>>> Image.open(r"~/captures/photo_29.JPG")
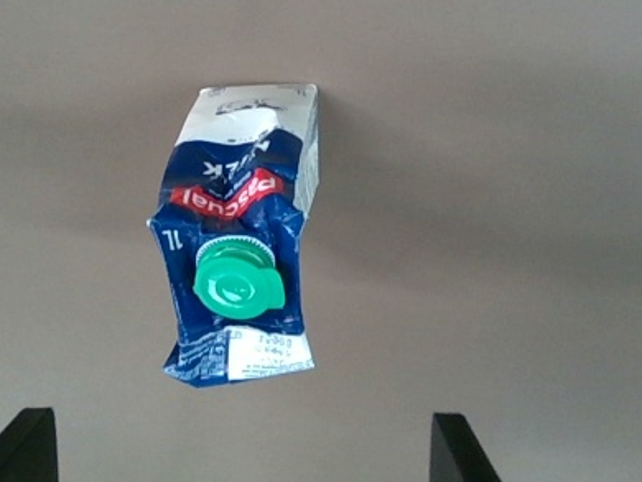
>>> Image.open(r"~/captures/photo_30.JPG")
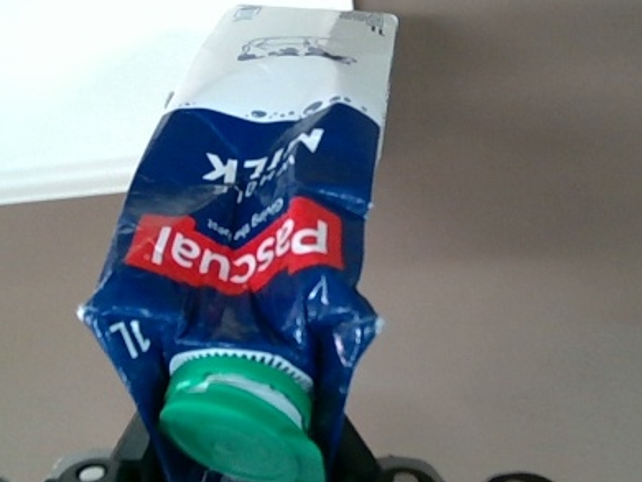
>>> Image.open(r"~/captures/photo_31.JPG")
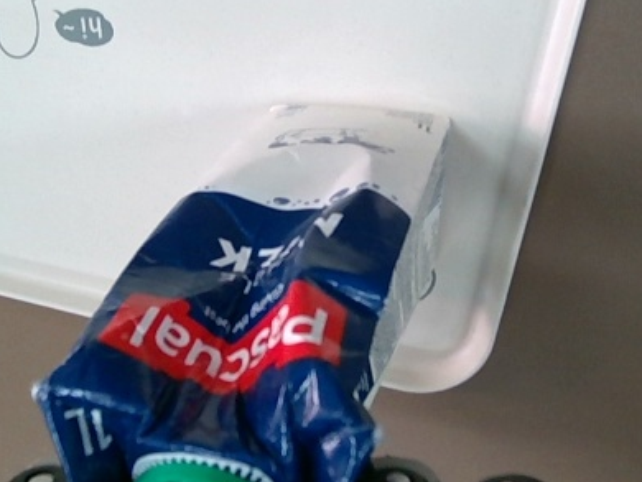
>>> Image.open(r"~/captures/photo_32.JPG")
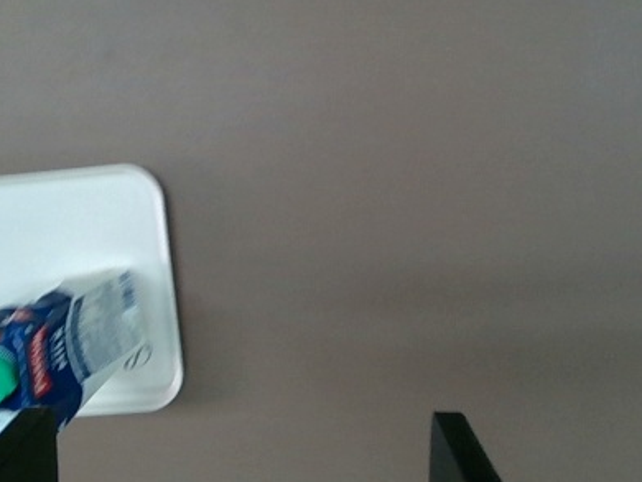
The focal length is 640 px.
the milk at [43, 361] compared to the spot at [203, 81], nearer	The milk at [43, 361].
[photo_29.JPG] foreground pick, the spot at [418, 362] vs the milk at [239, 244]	The milk at [239, 244].
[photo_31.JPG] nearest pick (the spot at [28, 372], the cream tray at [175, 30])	The cream tray at [175, 30].
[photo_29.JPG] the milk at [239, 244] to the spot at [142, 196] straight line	22.2cm.
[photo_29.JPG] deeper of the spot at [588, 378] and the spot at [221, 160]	The spot at [588, 378].
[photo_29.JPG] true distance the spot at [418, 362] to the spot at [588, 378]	13.1cm.
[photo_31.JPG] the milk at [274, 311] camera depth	11.1cm.
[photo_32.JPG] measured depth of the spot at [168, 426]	59.1cm.
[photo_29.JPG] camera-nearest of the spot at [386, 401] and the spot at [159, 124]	The spot at [159, 124].
